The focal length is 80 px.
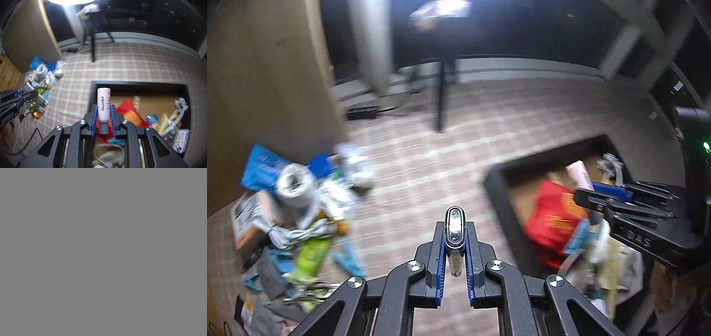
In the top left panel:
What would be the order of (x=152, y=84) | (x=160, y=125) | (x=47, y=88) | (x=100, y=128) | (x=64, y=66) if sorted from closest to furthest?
(x=100, y=128) → (x=160, y=125) → (x=152, y=84) → (x=47, y=88) → (x=64, y=66)

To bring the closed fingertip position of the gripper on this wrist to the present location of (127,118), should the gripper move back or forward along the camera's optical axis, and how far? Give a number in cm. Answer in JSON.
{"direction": "forward", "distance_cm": 2.5}

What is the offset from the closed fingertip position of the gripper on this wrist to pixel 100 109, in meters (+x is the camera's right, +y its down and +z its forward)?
(-0.005, -0.005, -0.024)

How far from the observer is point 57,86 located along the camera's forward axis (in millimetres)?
278

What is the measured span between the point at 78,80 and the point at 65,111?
119 millimetres

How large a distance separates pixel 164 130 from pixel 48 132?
0.372 meters

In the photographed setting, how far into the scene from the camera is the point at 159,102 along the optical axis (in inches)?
7.66

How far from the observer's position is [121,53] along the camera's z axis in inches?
11.48

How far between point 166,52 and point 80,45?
42.9 cm

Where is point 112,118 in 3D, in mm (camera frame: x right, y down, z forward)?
(11, 39, 89)

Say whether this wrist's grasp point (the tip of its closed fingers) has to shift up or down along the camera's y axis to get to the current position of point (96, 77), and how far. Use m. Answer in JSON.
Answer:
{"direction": "up", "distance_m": 0.064}

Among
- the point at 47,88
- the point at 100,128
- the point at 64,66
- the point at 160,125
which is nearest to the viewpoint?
the point at 100,128

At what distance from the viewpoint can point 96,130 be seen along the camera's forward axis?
6.58 inches

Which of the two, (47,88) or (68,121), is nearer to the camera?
(68,121)

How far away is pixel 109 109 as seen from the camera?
0.107 metres

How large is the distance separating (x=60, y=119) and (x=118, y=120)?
227 millimetres

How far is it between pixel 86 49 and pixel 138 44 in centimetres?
24.3

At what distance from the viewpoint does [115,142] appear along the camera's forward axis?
0.138 metres

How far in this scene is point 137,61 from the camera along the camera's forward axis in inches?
10.47

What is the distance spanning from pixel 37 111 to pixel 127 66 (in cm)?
39.9

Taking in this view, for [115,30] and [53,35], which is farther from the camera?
[115,30]

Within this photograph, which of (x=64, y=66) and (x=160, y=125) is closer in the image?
(x=160, y=125)

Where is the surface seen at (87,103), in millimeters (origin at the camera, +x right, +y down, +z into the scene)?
(-47, 54, 233)

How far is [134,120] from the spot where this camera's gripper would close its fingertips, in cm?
7.7

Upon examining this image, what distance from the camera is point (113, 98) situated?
8.87 inches

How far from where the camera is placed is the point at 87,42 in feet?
1.158

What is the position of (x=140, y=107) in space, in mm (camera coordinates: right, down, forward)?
(103, 61, 201)
